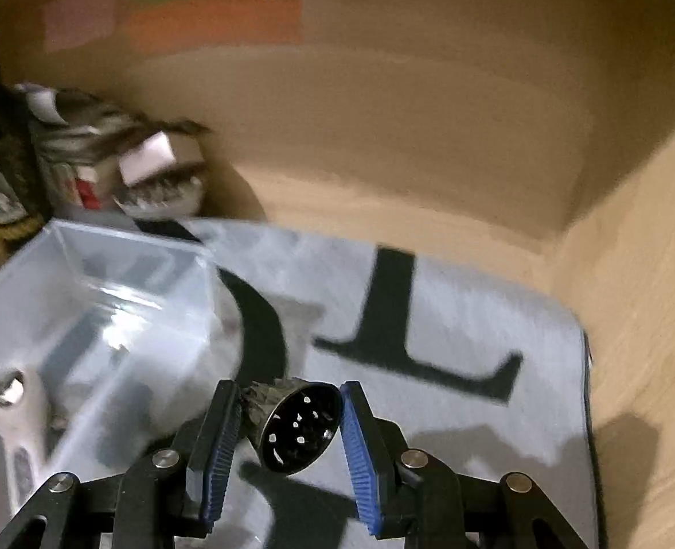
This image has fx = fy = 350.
Tell me which of the mat near (468, 443) and the bin near (78, 293) sits nearer to the lens.
The mat.
I'd like the distance from the camera to the dark round metal grinder near (299, 428).
11.2 centimetres.
Find the depth of the surface at (395, 80).
31.1 centimetres.
